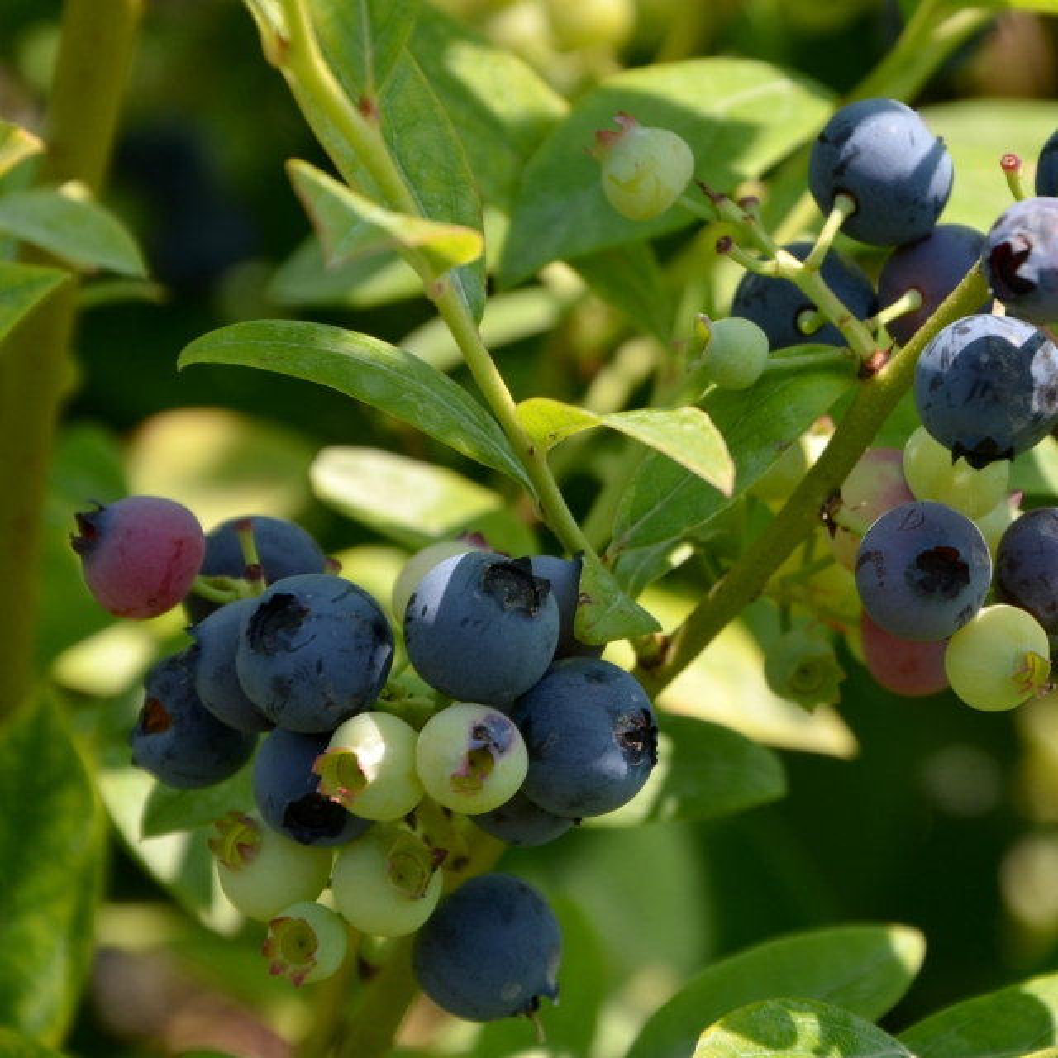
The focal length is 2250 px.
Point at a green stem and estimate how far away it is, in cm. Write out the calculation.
Location: (807, 495)
Edge pixels: (652, 693), (979, 273)
Apparent size = sqrt((979 - 652)^2 + (693 - 273)^2) = 532 px
True size ≈ 5.2 cm
Depth = focal length * true size / apparent size = 2250 * 5.2 / 532 = 22.0 cm
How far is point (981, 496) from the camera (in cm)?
22.0
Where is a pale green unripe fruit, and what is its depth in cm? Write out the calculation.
Location: (266, 867)
Edge pixels: (210, 840), (321, 891)
Apparent size = sqrt((321 - 210)^2 + (891 - 840)^2) = 122 px
True size ≈ 1.2 cm
Depth = focal length * true size / apparent size = 2250 * 1.2 / 122 = 22.1 cm
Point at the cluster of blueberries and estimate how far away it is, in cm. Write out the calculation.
Location: (371, 739)
Edge pixels: (78, 516), (559, 938)
Apparent size = sqrt((559 - 78)^2 + (938 - 516)^2) = 640 px
True size ≈ 6.0 cm
Depth = focal length * true size / apparent size = 2250 * 6.0 / 640 = 21.1 cm
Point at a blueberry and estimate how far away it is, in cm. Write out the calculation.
Location: (314, 652)
Edge pixels: (263, 711), (366, 592)
Apparent size = sqrt((366 - 263)^2 + (711 - 592)^2) = 157 px
True size ≈ 1.4 cm
Depth = focal length * true size / apparent size = 2250 * 1.4 / 157 = 20.1 cm
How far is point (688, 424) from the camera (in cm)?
19.3
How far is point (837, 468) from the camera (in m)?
0.217
